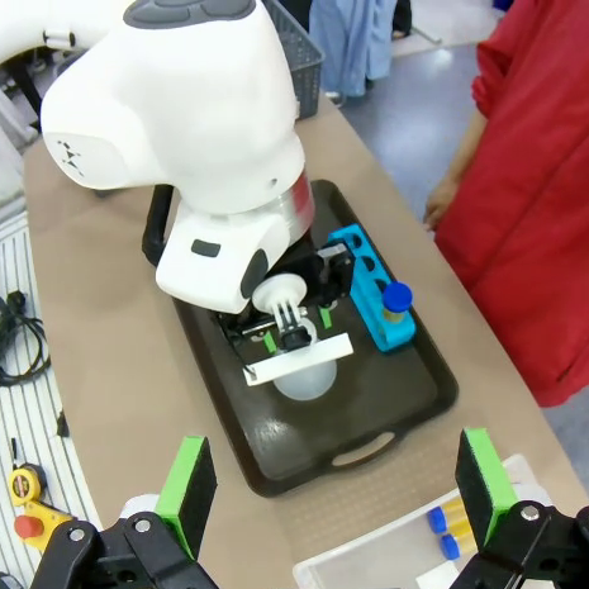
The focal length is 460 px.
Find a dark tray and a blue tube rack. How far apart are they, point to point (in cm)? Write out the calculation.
Dark tray: at (286, 442), depth ≈ 55.7 cm
Blue tube rack: at (371, 278), depth ≈ 58.2 cm
Difference in the image plane ≈ 23.2 cm
Depth difference = 58.2 − 55.7 = 2.5 cm
Total distance = √(difference in the image plane² + depth difference²) = √(23.2² + 2.5²) = 23.3 cm
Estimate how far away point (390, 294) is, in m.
0.512
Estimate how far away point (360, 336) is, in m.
0.611
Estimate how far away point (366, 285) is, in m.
0.579
